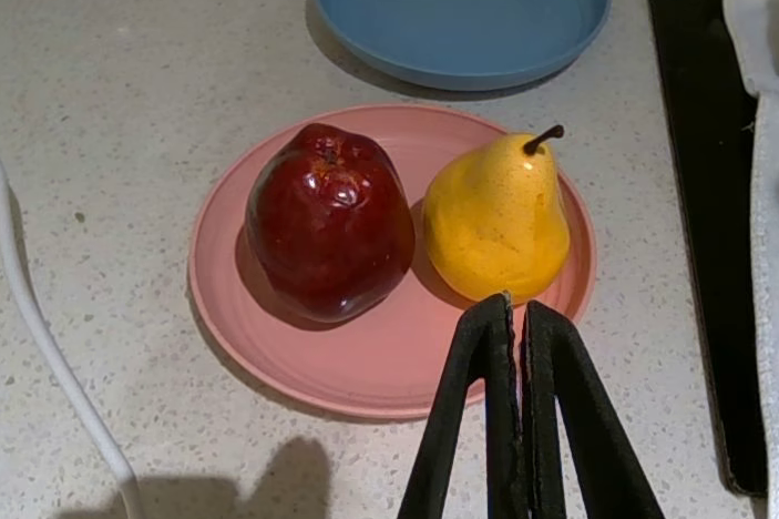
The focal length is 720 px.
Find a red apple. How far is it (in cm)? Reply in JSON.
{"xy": [329, 226], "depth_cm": 28.4}
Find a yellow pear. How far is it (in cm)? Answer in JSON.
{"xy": [496, 226], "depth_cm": 30.3}
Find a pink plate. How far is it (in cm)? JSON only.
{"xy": [359, 367], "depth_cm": 32.9}
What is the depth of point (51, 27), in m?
0.459
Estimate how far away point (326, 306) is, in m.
0.307
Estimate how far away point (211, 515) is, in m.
0.295
